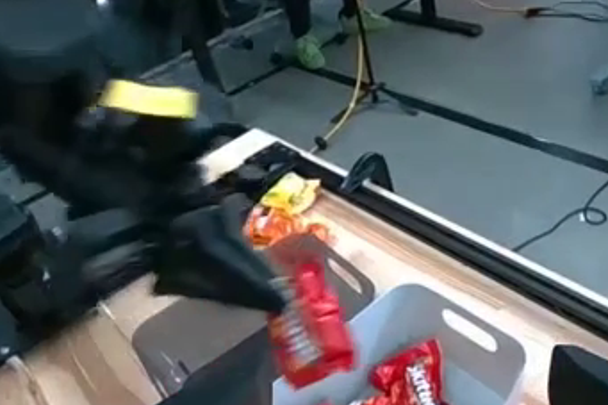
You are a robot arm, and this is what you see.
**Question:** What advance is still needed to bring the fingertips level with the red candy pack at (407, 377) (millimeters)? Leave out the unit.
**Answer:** 338

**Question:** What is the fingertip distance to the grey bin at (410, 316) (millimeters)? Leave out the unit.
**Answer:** 404

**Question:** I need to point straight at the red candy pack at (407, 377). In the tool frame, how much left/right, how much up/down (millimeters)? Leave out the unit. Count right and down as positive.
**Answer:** [26, 203]

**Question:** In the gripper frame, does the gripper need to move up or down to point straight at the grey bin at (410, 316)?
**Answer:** down

